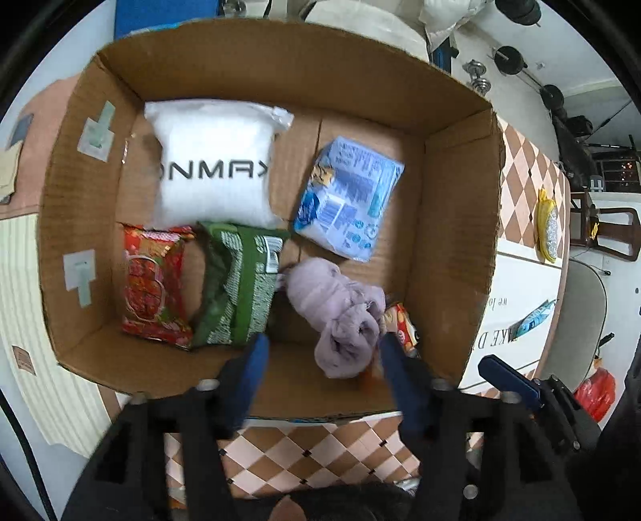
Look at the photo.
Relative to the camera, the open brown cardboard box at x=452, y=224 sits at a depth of 20 centimeters.
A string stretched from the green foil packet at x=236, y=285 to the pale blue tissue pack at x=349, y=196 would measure 12 centimeters.
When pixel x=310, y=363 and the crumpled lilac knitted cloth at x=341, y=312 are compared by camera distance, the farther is pixel x=310, y=363.
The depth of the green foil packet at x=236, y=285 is 17 centimeters.
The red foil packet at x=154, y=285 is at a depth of 16 centimeters.
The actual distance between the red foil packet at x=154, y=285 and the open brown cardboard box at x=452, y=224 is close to 26 centimeters.
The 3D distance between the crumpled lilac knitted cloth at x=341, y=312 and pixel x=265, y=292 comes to 6 centimeters.
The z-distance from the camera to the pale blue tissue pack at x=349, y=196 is 20 centimeters.
